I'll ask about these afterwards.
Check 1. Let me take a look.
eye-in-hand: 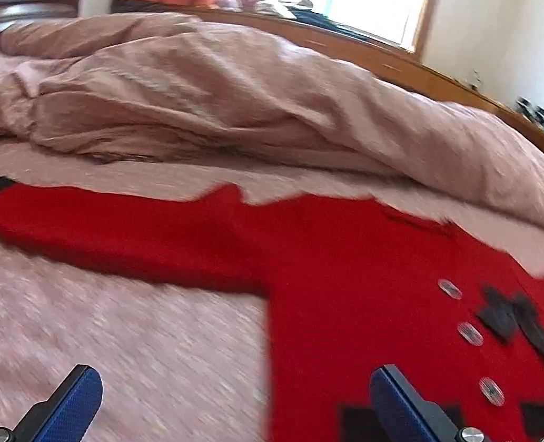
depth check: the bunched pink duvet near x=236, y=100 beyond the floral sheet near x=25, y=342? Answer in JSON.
{"answer": true}
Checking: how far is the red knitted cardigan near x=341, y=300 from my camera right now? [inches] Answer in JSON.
{"answer_in": 11}
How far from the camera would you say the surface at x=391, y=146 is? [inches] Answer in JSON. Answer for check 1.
{"answer_in": 20}
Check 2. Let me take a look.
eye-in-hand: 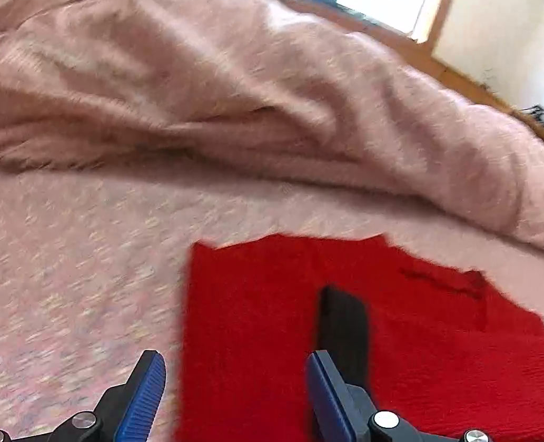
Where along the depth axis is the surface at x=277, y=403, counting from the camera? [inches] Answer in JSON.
{"answer_in": 6}
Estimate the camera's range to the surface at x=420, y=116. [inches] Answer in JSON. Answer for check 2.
{"answer_in": 13}
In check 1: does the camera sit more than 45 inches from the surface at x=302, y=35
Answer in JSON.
{"answer": true}
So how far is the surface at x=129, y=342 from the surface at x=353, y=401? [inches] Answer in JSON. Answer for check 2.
{"answer_in": 6}
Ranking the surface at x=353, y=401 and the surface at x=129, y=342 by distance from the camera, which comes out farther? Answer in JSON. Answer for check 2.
{"answer": "surface at x=129, y=342"}
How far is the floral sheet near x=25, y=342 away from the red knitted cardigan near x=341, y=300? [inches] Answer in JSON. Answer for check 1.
{"answer_in": 10}
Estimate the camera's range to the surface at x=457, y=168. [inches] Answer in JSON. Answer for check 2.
{"answer_in": 15}
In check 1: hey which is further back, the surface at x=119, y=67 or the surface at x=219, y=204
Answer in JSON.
{"answer": "surface at x=119, y=67"}
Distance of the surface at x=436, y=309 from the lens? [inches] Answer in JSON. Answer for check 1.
{"answer_in": 12}
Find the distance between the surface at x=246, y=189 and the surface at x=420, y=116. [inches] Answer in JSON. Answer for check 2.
{"answer_in": 9}
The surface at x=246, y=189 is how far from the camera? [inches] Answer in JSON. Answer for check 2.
{"answer_in": 13}
